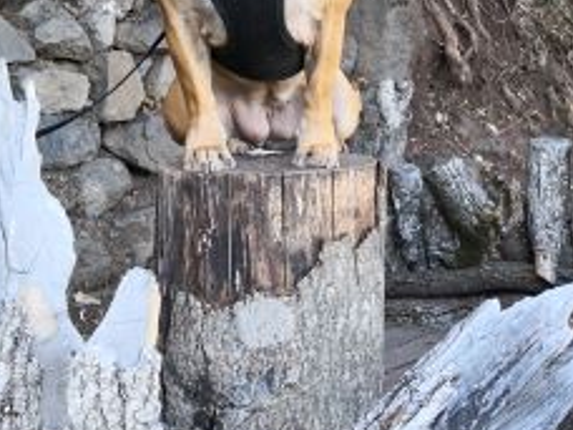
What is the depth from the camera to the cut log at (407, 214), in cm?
482.8
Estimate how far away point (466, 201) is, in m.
4.773
